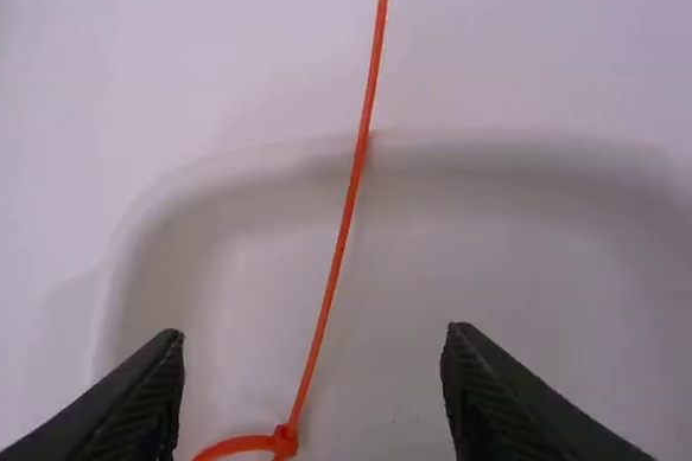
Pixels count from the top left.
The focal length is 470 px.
<question>In the gripper's own coordinates, how far up or down is the thin orange strap located at (281,443) from its approach axis in inches?</question>
<answer>3.3 inches down</answer>
<question>What forward distance along the approach axis separates the fingertips from the white shallow rounded-rectangular plastic dish located at (547,242) in inches?</question>
<answer>approx. 2.7 inches</answer>
<question>My fingers vs the thin orange strap located at (281,443): how far apart, left to right in inches?</question>
<answer>0.5 inches left</answer>
<question>Tell me the sideways offset of the white shallow rounded-rectangular plastic dish located at (547,242) relative to the end effector. I need it in inches.</question>
<answer>3.2 inches right</answer>
<question>Along the direction of approach, how far does the thin orange strap located at (281,443) lie ahead of the tips in inches?</question>
<answer>approx. 1.5 inches</answer>
